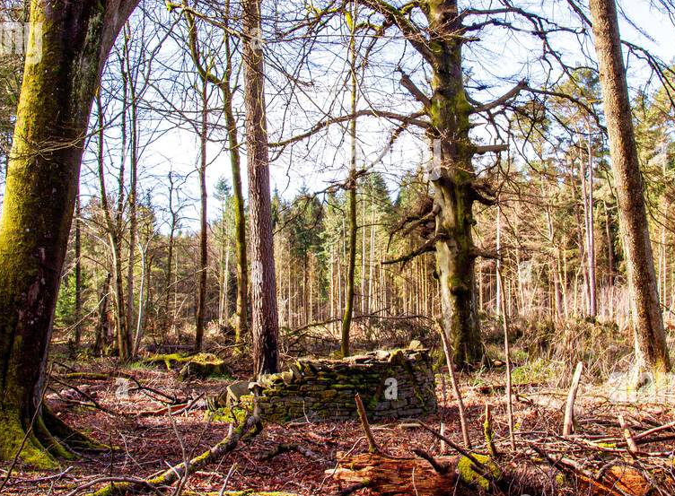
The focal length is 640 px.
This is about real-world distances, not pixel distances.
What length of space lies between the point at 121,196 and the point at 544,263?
1744cm

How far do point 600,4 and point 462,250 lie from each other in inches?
240

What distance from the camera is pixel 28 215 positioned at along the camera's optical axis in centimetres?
591

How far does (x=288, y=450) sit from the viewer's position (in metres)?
6.27

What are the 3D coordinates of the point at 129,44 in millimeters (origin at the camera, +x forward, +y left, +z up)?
(9537, 3025, 2999)

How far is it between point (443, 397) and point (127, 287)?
45.4 ft

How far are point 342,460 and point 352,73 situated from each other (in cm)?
279

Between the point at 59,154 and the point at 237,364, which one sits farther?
the point at 237,364

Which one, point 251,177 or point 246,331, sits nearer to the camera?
point 251,177

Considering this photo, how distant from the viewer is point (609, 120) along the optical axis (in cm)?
727

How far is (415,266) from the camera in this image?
142ft

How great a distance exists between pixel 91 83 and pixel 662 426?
18.5 feet

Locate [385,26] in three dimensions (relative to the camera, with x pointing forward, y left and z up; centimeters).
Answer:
(612, -47, 216)

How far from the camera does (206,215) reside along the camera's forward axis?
18.9 metres

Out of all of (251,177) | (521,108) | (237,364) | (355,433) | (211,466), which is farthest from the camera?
(237,364)

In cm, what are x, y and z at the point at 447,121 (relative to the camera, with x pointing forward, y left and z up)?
(1237, -217, 249)

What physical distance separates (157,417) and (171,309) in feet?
78.4

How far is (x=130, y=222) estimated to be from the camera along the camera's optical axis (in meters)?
18.7

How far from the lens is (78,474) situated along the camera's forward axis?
527 cm

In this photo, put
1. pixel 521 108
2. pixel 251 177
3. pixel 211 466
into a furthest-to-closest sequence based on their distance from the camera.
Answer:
pixel 521 108
pixel 251 177
pixel 211 466

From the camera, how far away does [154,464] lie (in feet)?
19.5

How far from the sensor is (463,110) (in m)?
12.6

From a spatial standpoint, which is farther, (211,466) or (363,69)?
(211,466)
